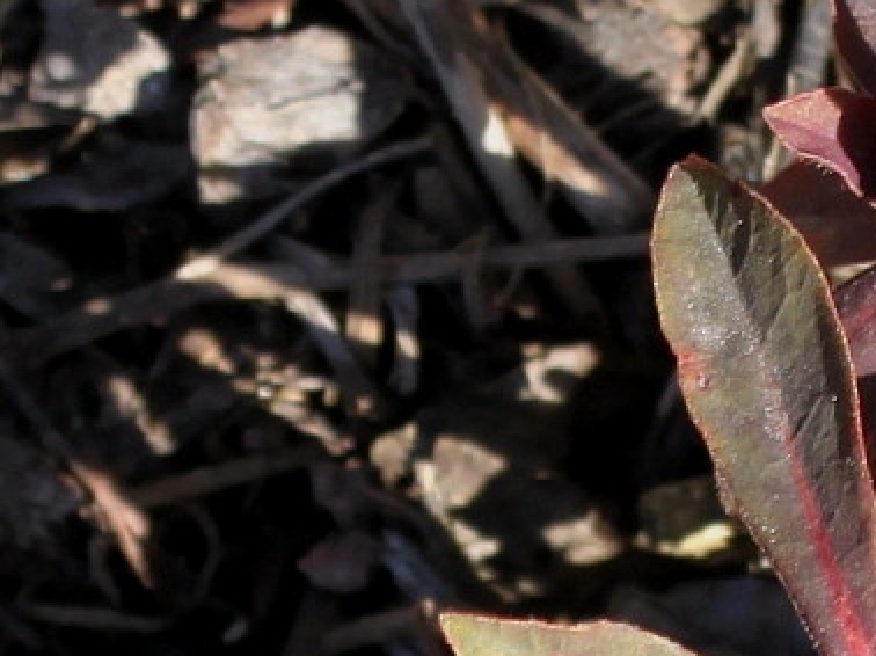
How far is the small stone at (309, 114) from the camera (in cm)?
51.7
